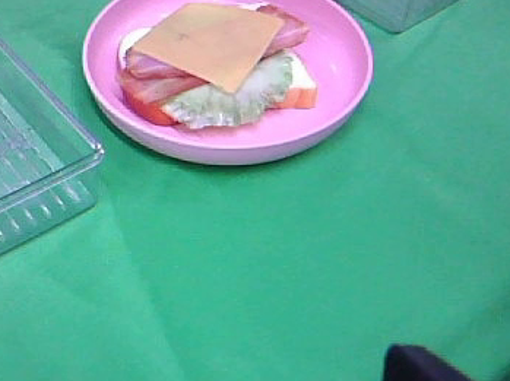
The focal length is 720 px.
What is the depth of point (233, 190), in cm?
48.0
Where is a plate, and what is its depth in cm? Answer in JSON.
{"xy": [336, 51], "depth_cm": 55.0}
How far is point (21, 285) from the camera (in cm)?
43.0
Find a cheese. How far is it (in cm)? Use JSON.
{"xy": [214, 41], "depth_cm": 52.7}
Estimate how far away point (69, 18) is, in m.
0.606
